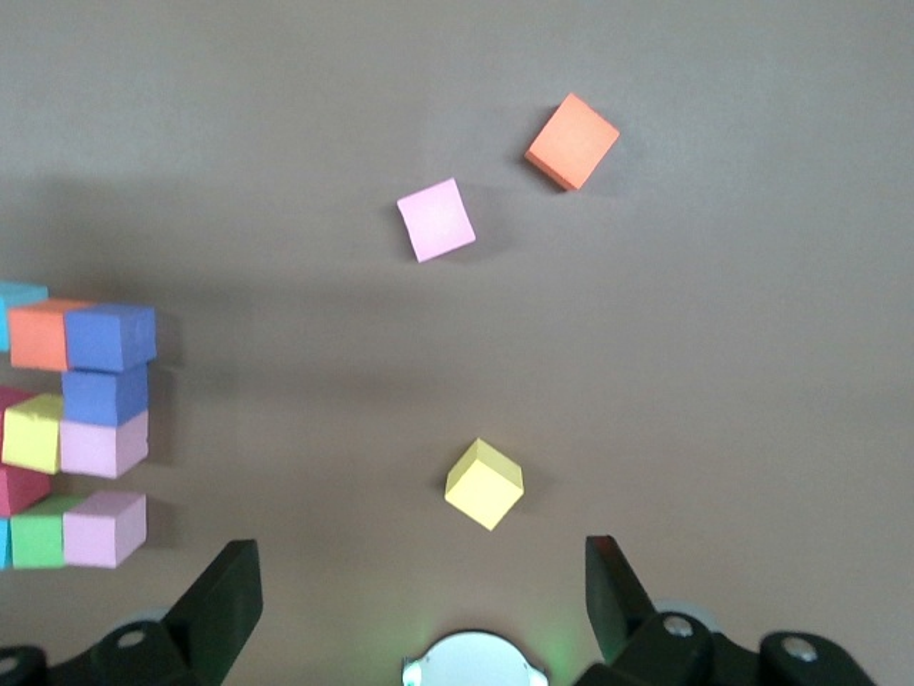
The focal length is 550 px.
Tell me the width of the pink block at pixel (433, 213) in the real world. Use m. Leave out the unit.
0.057

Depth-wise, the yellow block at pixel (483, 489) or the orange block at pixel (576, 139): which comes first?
orange block

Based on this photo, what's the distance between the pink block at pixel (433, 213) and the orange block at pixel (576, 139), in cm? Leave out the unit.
14.7

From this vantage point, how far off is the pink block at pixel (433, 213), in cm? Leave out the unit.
52.0

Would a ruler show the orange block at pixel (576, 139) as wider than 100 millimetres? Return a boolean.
False

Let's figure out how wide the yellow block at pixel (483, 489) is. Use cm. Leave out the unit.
7.5

